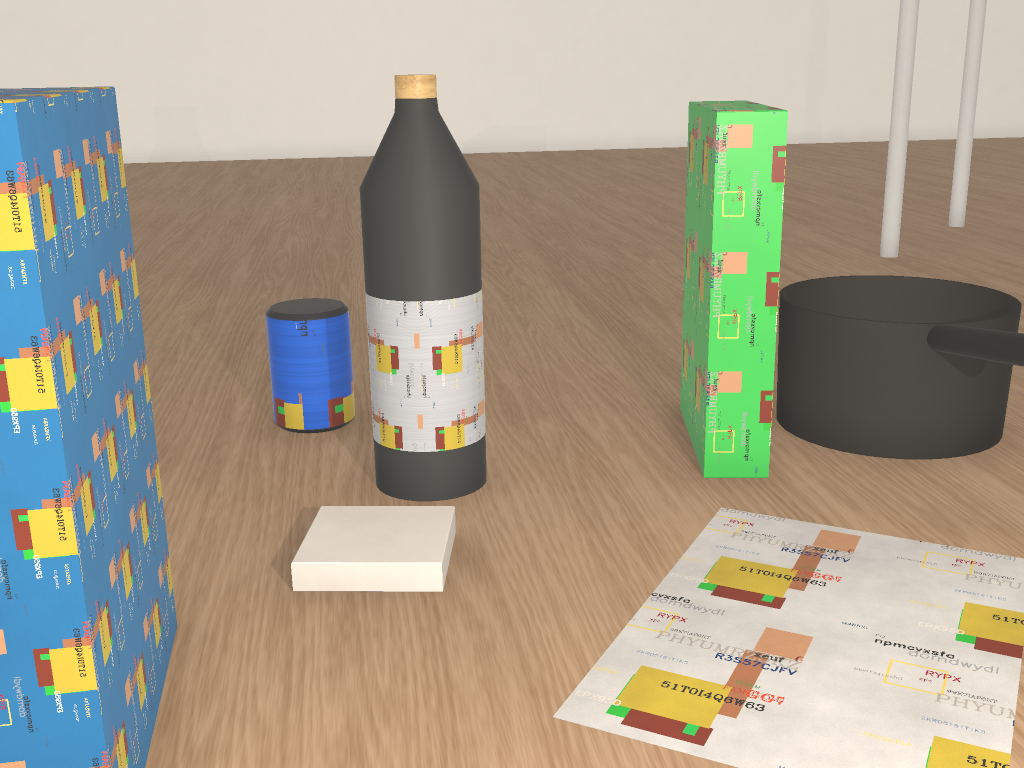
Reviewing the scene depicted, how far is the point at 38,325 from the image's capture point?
15.45 inches

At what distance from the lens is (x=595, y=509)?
81.4 cm

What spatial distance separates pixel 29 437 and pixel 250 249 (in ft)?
5.258

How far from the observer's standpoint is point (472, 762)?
20.65 inches

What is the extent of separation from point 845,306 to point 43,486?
2.712ft

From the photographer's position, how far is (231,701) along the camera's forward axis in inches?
22.75

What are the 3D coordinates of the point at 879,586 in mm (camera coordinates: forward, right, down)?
(689, 231, 127)

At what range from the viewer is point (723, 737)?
21.26 inches

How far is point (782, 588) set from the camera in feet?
2.259

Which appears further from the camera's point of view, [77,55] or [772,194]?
[77,55]

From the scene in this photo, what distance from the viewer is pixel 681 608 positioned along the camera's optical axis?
66.6cm

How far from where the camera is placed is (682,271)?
1.694 m

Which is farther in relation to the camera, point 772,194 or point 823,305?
point 823,305

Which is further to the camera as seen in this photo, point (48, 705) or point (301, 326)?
point (301, 326)

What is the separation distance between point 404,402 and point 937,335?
1.358ft

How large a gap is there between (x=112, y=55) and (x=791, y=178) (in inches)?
86.92

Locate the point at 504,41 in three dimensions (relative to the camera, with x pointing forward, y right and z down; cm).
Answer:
(373.5, -2.5, -116.5)
